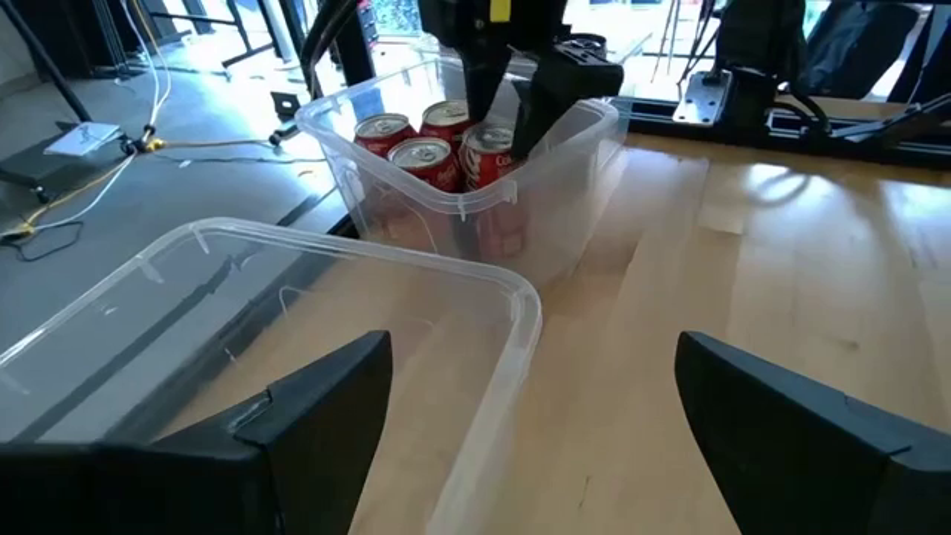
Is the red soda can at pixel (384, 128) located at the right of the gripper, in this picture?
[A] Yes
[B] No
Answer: B
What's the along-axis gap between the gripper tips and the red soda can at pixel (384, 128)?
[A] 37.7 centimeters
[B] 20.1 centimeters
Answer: A
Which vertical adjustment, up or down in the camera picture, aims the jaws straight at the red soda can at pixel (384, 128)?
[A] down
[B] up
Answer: B
